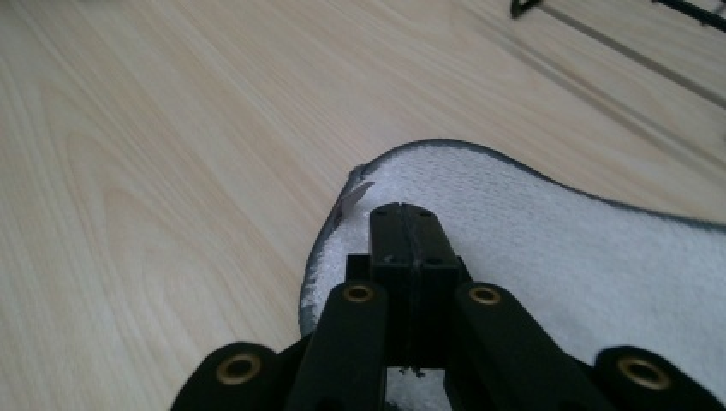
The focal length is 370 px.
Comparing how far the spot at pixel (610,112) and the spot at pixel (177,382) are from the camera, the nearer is the spot at pixel (177,382).
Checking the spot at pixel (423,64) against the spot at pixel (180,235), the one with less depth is the spot at pixel (180,235).
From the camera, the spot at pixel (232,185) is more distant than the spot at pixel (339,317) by 9 cm.
